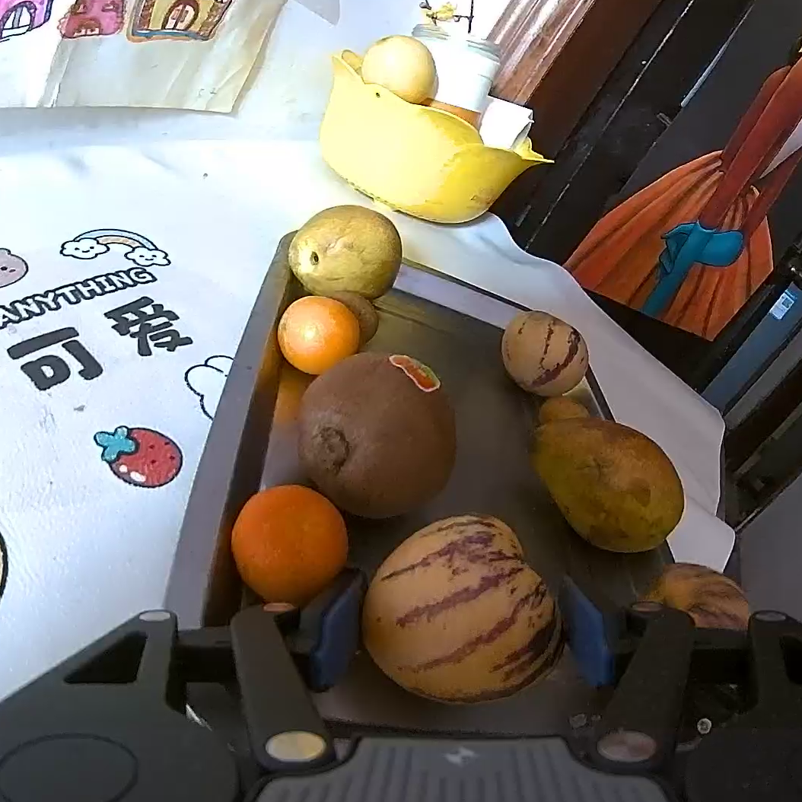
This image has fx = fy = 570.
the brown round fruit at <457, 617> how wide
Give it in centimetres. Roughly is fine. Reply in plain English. Edge to edge, the brown round fruit at <457, 617> spans 4 centimeters.
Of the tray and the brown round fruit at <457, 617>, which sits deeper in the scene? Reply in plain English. Looking at the tray and the brown round fruit at <457, 617>, the one further back is the tray.
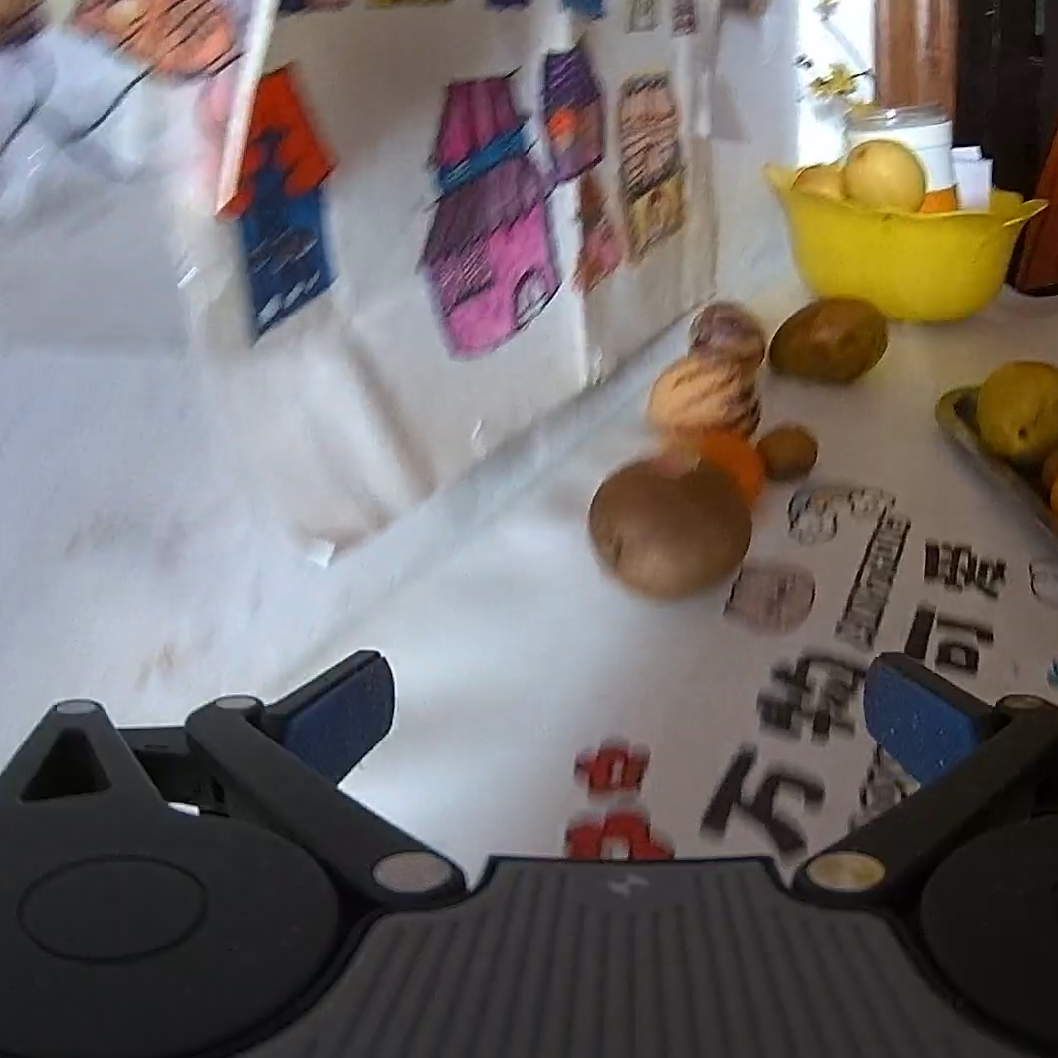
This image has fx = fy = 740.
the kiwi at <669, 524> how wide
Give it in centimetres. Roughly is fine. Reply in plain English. Edge to edge, the kiwi at <669, 524> spans 6 centimeters.
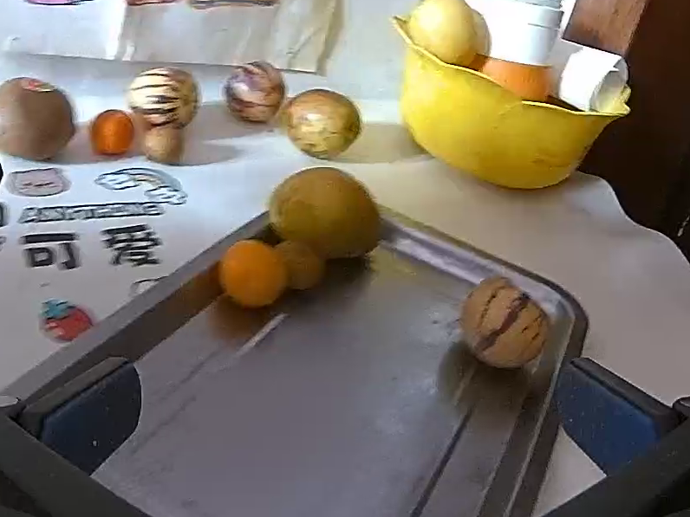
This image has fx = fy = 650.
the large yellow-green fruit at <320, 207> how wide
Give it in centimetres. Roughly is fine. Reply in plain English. Edge to edge, the large yellow-green fruit at <320, 207> spans 6 centimeters.
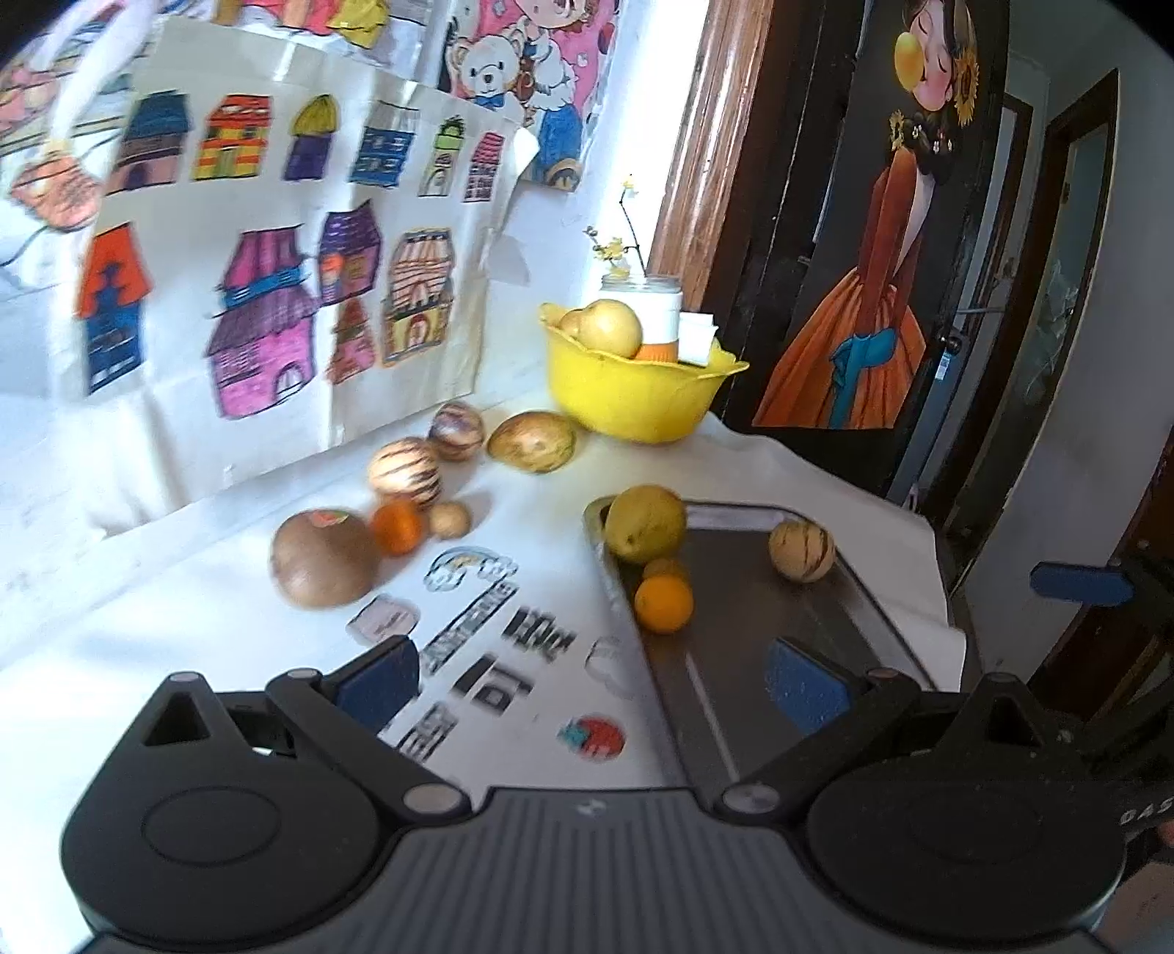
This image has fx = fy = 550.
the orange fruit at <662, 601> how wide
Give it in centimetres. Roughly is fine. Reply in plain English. Edge to edge, the orange fruit at <662, 601> spans 4 centimeters.
